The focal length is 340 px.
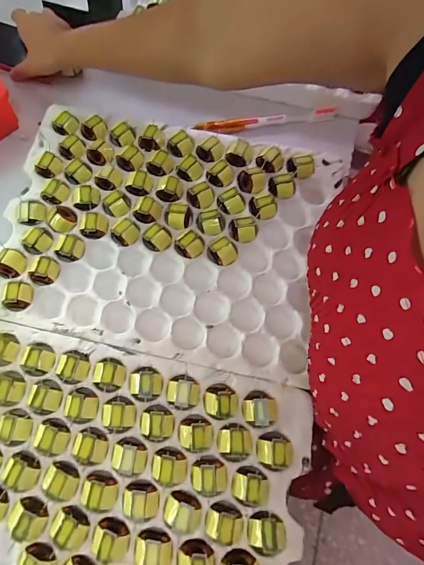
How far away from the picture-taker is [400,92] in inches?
9.39

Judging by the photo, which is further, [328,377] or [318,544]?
[318,544]

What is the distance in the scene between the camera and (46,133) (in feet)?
1.313

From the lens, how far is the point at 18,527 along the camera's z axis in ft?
0.894

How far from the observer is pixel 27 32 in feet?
1.327

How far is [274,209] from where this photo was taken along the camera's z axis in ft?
1.321

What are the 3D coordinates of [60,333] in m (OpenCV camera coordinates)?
(-0.161, 0.053, 0.336)

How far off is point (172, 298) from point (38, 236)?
16.5 centimetres

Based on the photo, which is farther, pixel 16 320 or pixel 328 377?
pixel 16 320

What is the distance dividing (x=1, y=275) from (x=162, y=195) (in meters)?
0.203

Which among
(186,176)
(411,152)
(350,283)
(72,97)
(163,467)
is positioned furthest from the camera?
(72,97)

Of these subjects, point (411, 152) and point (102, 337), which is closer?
point (411, 152)

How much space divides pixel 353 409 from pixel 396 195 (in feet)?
0.497

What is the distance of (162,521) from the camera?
0.991 ft

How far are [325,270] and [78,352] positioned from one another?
25.0 cm

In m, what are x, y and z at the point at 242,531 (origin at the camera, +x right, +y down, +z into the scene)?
(0.023, 0.219, 0.311)

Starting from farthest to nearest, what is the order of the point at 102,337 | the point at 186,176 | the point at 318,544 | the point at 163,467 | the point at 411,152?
1. the point at 318,544
2. the point at 186,176
3. the point at 102,337
4. the point at 163,467
5. the point at 411,152

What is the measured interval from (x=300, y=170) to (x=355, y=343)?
9.39 inches

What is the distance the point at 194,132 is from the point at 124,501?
1.347 feet

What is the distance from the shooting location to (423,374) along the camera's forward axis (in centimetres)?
20.9

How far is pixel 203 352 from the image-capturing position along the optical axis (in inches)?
13.81

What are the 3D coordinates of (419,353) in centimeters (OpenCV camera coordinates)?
(11.5, 4.0, 21.3)

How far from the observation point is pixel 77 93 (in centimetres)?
47.3
